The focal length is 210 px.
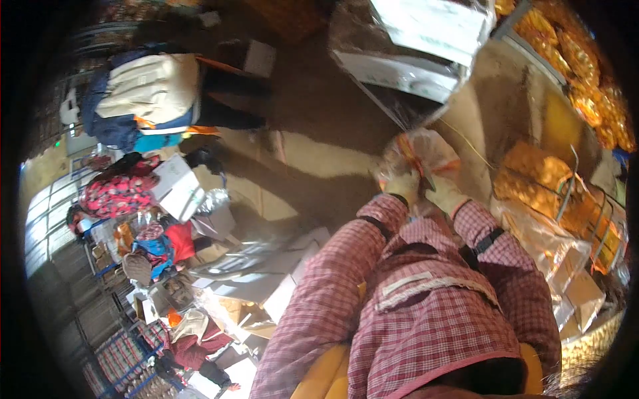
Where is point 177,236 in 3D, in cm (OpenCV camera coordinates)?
(-137.1, 29.1, 143.3)

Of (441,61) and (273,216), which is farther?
(273,216)

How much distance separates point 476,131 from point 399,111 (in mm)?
490

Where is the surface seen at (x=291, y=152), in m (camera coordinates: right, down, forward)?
(-0.257, -0.342, 1.298)

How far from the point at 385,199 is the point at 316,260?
215mm

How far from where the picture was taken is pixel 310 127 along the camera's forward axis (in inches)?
46.42

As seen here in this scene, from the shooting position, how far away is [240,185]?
60.99 inches

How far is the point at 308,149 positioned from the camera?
49.02 inches

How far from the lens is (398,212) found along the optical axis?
42.7cm

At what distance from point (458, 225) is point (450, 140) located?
2.448 feet

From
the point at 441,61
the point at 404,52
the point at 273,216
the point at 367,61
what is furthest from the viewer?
the point at 273,216

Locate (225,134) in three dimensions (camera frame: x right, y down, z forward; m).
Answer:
(-0.864, -0.575, 1.441)

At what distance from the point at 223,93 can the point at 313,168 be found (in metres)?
0.712

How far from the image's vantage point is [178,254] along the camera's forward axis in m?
1.400

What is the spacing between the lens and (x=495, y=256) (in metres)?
0.287

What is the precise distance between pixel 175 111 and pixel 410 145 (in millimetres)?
803

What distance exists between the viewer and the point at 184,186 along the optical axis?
38.64 inches

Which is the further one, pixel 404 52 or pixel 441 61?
pixel 404 52

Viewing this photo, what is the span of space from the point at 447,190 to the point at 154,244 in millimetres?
1767

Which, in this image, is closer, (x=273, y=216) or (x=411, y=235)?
(x=411, y=235)

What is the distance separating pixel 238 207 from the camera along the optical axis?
1.604 m

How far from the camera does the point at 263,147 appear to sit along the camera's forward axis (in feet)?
4.442

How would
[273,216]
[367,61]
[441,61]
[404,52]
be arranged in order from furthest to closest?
[273,216] → [367,61] → [404,52] → [441,61]
